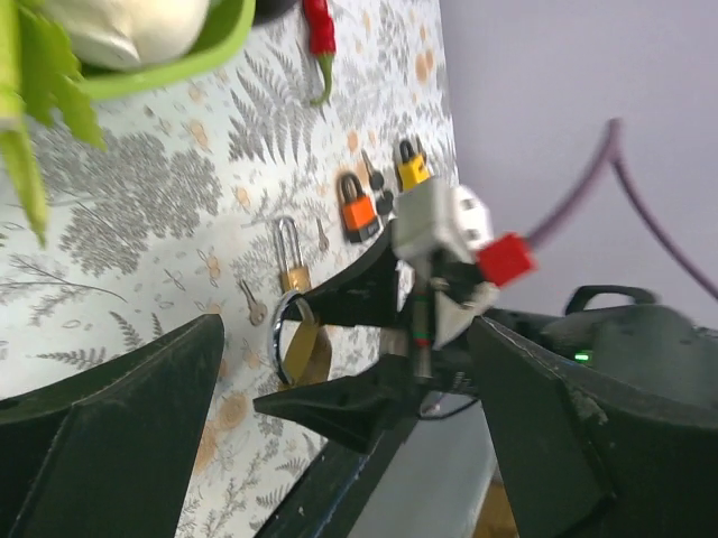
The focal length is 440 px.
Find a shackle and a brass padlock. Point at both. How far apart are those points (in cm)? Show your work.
Shackle: at (285, 226), depth ≈ 39.3 cm
Brass padlock: at (295, 274), depth ≈ 39.3 cm
Offset in the image plane ≈ 4.3 cm
Depth offset = 39.3 - 39.3 = 0.0 cm
Total distance = √(offset in the image plane² + depth offset²) = √(4.3² + 0.0²) = 4.3 cm
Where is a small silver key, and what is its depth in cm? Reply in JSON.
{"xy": [258, 308], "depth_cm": 36.8}
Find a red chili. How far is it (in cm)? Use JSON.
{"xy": [322, 45], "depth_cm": 40.0}
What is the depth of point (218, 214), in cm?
32.8
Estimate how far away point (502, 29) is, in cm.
69.2
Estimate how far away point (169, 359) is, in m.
0.106
